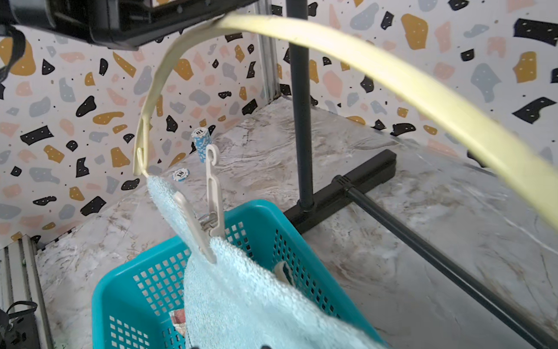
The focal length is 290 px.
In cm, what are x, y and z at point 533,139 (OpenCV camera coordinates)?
(38.3, -4.6, 52.2)

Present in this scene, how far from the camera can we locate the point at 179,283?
0.384m

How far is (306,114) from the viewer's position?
0.383m

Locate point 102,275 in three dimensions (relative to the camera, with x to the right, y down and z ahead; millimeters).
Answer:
(-316, 167, 459)

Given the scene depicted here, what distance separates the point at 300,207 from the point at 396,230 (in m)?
0.141

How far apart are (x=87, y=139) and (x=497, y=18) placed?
738 mm

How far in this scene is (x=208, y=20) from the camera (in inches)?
6.26

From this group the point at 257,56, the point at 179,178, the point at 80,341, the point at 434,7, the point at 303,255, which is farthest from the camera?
the point at 257,56

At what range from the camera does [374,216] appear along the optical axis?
0.480 metres

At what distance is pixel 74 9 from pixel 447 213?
20.95 inches

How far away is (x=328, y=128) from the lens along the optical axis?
710 mm

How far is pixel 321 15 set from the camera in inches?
26.52

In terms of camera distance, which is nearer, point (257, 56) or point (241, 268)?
point (241, 268)

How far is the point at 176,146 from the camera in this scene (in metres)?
0.736

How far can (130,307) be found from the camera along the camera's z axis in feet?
1.151

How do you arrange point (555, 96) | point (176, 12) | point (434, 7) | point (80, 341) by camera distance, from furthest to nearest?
point (434, 7) → point (555, 96) → point (80, 341) → point (176, 12)

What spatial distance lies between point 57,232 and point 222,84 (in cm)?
53.2

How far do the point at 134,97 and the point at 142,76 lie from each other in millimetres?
46

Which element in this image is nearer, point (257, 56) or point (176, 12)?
point (176, 12)

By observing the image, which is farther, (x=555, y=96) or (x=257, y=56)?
(x=257, y=56)

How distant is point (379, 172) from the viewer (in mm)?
540

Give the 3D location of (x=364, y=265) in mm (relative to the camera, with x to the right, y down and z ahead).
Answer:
(121, 126, 441)

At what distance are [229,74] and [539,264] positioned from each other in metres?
0.682
